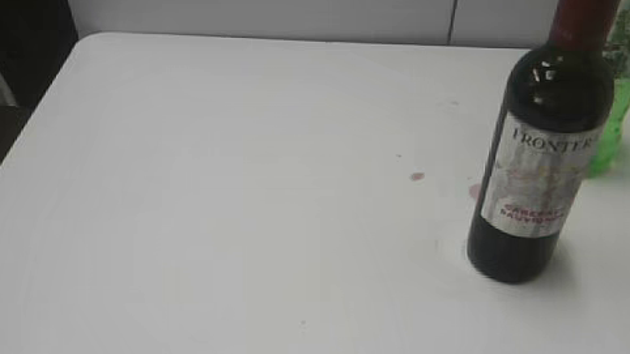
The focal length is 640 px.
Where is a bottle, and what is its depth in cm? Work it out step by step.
Location: (560, 85)
Opposite edges: (502, 108), (599, 133)
Span in the image = √((599 − 502)² + (133 − 108)²) = 100 px
Actual span ≈ 5.5 cm
Depth = focal length × actual span / span in the image = 640 × 5.5 / 100 = 35.2 cm
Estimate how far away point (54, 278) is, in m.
0.45
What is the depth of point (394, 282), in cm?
45.6
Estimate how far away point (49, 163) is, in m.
0.54
